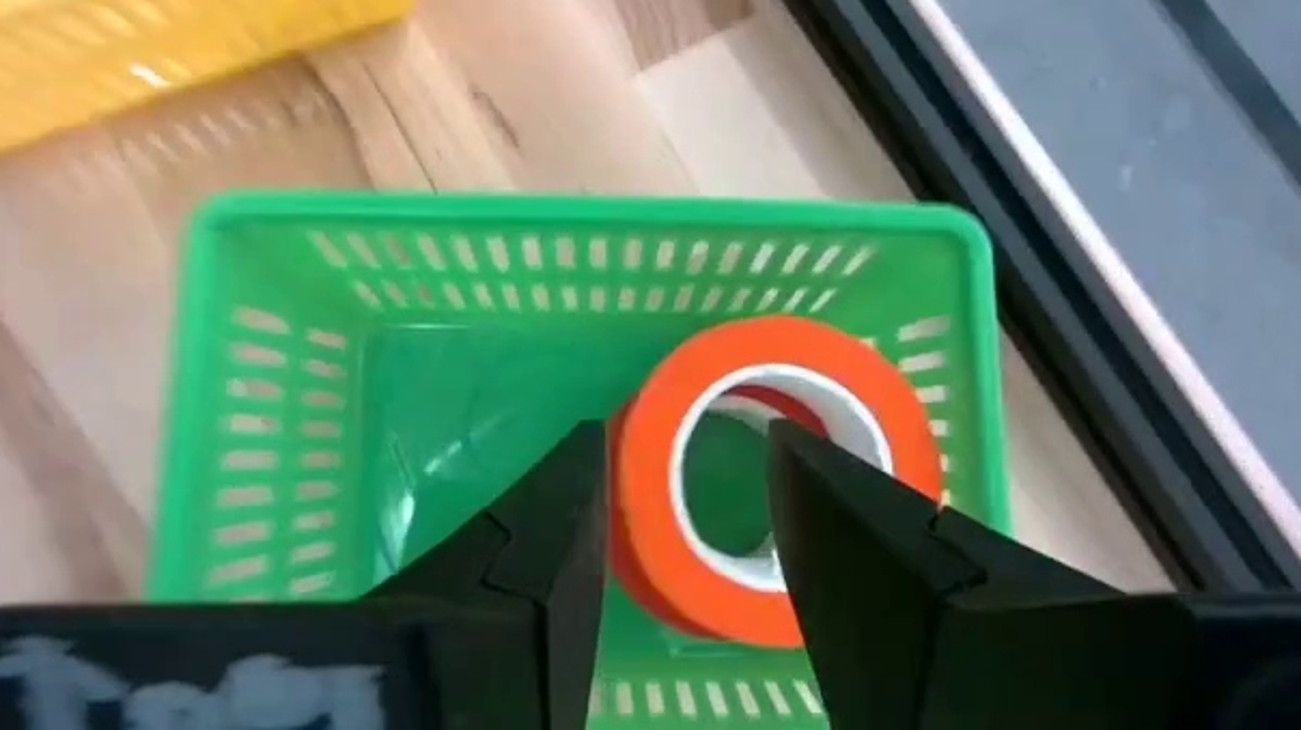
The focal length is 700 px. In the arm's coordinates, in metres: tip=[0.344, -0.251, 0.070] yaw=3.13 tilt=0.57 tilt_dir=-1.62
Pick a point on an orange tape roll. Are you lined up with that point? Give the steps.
Orange tape roll: at (776, 401)
Spot straight below the gripper: (692, 463)
Offset right in the picture ≈ 0.021 m
Offset up in the picture ≈ 0.014 m
Picture right, in the arm's axes = (cos(yaw), sin(yaw)) = (cos(3.13), sin(3.13)) = (-1.000, 0.012)
Picture up, in the arm's axes = (-sin(yaw), cos(yaw)) = (-0.012, -1.000)
Move = offset right × picture right + offset up × picture up = 0.021 × (-1.000, 0.012) + 0.014 × (-0.012, -1.000) = (-0.021, -0.014) m
New position = tip + move = (0.344, -0.251) + (-0.021, -0.014) = (0.323, -0.265) m
Distance to move = √((-0.021)² + (-0.014)²) = 0.025 m
Lined up (within 0.02 m)? 0.025 ≥ 0.02, so no
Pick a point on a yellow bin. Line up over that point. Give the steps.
Yellow bin: at (145, 18)
Spot straight below the gripper: (692, 463)
Offset right in the picture ≈ -0.119 m
Offset up in the picture ≈ 0.097 m
Picture right, in the arm's axes = (cos(yaw), sin(yaw)) = (cos(3.13), sin(3.13)) = (-1.000, 0.012)
Picture up, in the arm's axes = (-sin(yaw), cos(yaw)) = (-0.012, -1.000)
Move = offset right × picture right + offset up × picture up = -0.119 × (-1.000, 0.012) + 0.097 × (-0.012, -1.000) = (0.118, -0.098) m
New position = tip + move = (0.344, -0.251) + (0.118, -0.098) = (0.462, -0.349) m
Distance to move = √(0.118² + (-0.098)²) = 0.153 m
Lined up already (within 0.02 m)? 0.153 ≥ 0.02, so no
